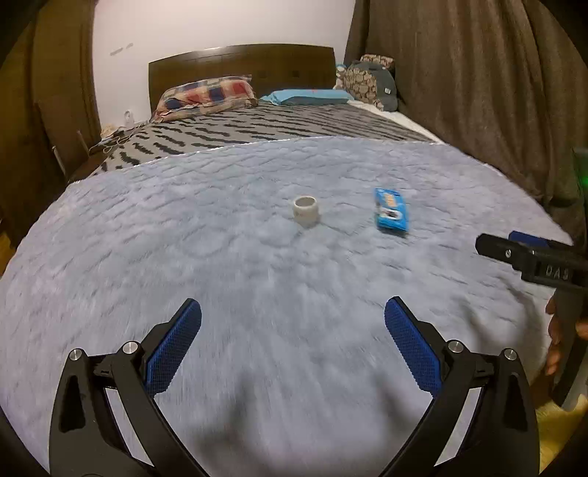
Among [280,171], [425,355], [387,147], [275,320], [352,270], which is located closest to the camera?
[425,355]

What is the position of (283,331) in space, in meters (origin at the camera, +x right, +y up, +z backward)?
(-0.009, -0.085, -0.189)

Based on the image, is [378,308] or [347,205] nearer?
[378,308]

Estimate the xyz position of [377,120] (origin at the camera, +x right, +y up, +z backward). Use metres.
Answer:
(0.438, 0.606, -1.016)

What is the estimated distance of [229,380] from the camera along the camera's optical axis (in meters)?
0.149

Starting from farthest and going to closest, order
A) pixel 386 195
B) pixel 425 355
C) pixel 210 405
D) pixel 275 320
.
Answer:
pixel 386 195
pixel 275 320
pixel 210 405
pixel 425 355

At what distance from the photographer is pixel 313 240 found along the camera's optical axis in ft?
0.921

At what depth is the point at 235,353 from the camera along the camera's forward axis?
0.555 ft

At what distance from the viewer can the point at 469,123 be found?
0.714 m

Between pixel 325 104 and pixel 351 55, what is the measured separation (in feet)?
2.474

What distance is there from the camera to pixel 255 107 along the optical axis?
3.845 feet

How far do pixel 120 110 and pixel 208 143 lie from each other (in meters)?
1.422

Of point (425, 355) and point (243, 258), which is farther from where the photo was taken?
point (243, 258)

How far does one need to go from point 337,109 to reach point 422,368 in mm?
1415

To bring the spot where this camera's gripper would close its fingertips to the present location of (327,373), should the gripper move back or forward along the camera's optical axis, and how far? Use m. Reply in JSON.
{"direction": "forward", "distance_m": 0.026}

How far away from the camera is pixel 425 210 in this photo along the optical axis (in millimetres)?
332

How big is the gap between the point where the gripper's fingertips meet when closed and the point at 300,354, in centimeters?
7.6

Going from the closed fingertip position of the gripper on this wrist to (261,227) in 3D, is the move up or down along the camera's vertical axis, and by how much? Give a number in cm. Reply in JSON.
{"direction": "up", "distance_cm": 4.7}

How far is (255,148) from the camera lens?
0.545 m

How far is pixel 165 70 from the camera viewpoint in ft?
3.720

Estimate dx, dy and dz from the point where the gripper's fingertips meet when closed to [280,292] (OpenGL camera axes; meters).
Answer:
(-0.014, -0.022, -0.091)

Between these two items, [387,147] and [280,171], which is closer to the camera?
[280,171]

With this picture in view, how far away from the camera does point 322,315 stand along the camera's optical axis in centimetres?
20.1

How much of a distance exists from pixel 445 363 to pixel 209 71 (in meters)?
1.867

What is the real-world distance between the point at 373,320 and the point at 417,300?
0.182 feet

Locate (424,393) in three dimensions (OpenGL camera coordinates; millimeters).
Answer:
(108, -131, -130)

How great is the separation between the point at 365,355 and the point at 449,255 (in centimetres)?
18.2
